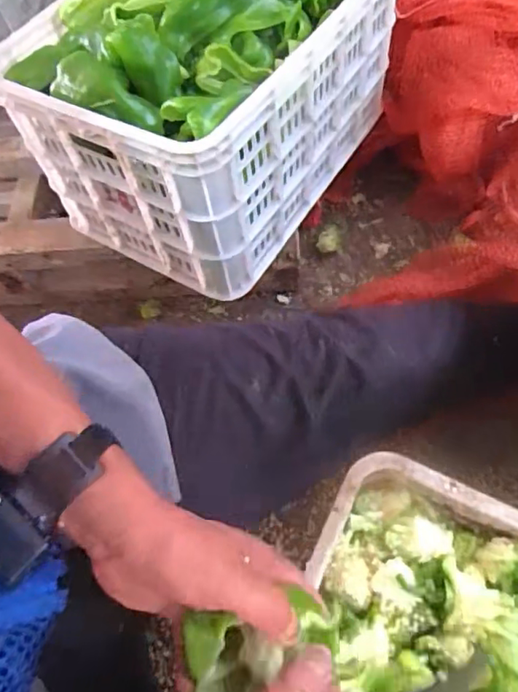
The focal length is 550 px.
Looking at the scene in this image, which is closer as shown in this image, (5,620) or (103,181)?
(5,620)

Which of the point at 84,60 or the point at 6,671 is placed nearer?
the point at 6,671

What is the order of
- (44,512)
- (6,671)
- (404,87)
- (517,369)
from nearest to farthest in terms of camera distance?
(6,671) < (44,512) < (517,369) < (404,87)

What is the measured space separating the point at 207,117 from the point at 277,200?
217 millimetres

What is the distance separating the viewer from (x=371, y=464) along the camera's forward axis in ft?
1.758

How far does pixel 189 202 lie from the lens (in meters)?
0.625

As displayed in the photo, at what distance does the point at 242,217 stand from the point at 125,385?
288 mm

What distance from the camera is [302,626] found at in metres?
0.391

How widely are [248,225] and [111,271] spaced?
344mm

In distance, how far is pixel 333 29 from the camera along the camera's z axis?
0.624 meters

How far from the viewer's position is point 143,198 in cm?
66.5

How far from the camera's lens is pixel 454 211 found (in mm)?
987

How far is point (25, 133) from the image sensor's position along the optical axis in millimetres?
703

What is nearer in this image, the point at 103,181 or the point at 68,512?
the point at 68,512

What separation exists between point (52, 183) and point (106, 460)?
55.9 cm

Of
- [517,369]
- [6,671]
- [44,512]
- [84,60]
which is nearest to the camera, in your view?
[6,671]

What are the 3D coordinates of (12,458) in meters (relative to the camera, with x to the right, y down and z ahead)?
(-0.158, 0.068, 0.365)

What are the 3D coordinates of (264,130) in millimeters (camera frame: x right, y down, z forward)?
(7, -255, 614)

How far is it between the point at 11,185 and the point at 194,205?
598 mm

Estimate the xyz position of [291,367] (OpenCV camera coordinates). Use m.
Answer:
(0.032, 0.016, 0.548)

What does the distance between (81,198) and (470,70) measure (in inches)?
24.49

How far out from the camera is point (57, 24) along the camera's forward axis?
27.40 inches

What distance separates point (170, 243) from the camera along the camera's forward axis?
2.384 ft
